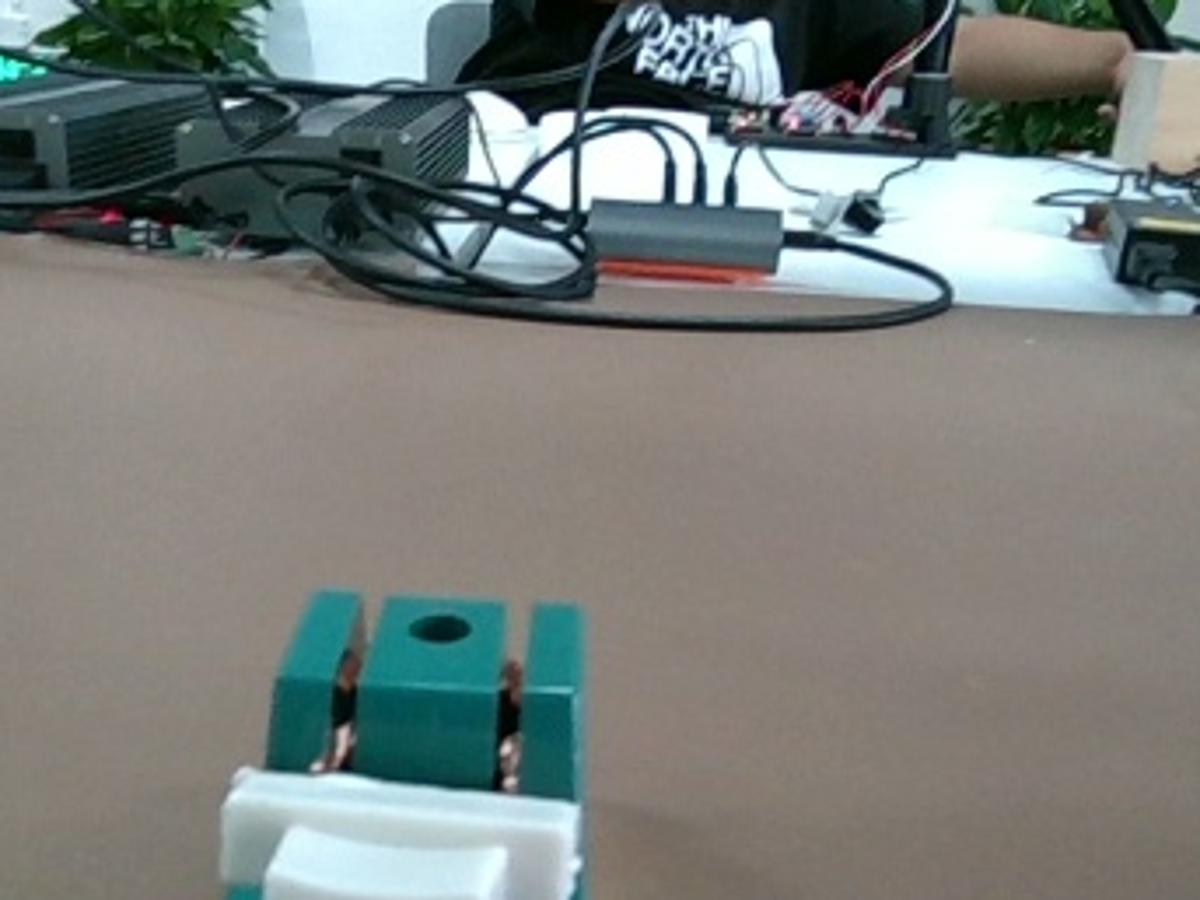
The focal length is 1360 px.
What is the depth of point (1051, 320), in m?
0.59
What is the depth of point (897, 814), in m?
0.24
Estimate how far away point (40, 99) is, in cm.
73.6
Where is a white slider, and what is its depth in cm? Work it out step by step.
Position in the image: (362, 856)
Opposite edges: (222, 841), (575, 872)
Size in the image = sqrt((575 - 222)**2 + (872 - 841)**2) = 354 px
Physical size ~ 3.8 cm
Distance = focal length * physical size / size in the image = 1360 * 3.8 / 354 = 14.6 cm
